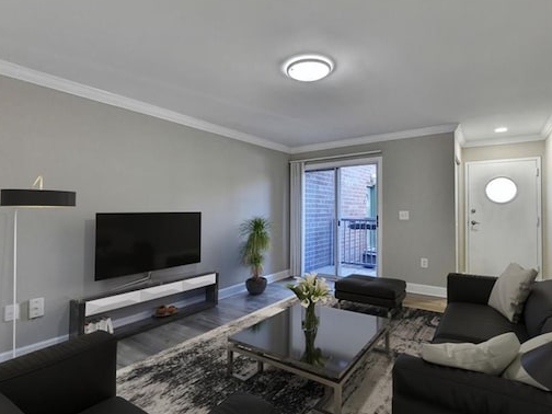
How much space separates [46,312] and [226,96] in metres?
2.66

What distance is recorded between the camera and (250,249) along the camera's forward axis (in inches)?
179

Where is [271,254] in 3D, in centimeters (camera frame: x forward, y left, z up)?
(533, 6, -84)

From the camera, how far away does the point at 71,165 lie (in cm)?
306

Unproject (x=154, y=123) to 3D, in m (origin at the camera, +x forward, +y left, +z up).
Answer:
(3.71, 1.43, 1.00)

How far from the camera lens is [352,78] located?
107 inches

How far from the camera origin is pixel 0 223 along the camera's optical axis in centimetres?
269

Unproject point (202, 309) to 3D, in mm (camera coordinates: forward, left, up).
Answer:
(3774, 892, -1262)

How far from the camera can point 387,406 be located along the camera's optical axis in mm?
1888

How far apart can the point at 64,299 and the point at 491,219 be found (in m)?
6.04

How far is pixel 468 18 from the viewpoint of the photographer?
1.80 m

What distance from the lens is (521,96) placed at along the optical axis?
299 cm

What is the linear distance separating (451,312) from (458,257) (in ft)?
8.46

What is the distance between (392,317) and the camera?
3403mm

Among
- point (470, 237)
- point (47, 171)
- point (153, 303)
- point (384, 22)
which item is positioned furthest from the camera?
point (470, 237)

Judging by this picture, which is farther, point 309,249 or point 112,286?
point 309,249

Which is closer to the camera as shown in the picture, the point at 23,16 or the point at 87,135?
the point at 23,16

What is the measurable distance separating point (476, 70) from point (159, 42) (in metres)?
2.59

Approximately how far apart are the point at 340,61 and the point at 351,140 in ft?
8.84

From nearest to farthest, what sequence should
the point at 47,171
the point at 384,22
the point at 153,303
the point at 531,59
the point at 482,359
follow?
1. the point at 482,359
2. the point at 384,22
3. the point at 531,59
4. the point at 47,171
5. the point at 153,303

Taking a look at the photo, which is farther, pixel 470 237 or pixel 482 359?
pixel 470 237

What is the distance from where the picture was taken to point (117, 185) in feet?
11.1

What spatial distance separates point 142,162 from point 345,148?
3159mm
